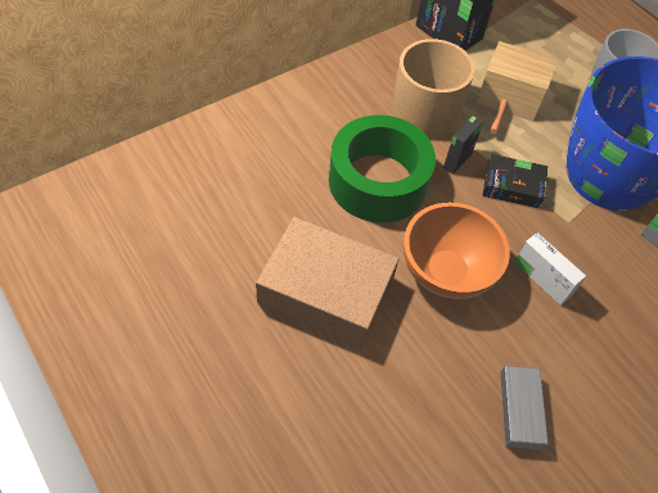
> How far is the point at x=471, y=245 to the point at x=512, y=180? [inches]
3.8
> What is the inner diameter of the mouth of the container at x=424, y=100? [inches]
3.0
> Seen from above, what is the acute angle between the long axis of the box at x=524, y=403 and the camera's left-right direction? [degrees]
86
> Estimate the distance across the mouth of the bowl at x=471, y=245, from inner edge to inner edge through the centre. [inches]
3.7
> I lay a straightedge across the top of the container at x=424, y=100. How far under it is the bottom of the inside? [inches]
3.0
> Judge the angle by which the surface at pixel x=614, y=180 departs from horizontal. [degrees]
82
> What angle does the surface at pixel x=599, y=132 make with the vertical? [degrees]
1
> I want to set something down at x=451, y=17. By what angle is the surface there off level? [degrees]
90
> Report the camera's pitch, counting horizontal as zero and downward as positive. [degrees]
58
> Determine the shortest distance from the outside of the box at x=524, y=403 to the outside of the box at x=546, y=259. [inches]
3.3
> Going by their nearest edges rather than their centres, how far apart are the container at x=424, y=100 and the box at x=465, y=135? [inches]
0.9
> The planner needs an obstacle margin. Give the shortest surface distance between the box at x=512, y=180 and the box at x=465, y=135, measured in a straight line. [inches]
0.8
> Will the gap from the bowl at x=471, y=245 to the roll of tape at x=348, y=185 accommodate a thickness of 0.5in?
Yes
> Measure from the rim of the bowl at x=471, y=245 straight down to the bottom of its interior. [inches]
1.7
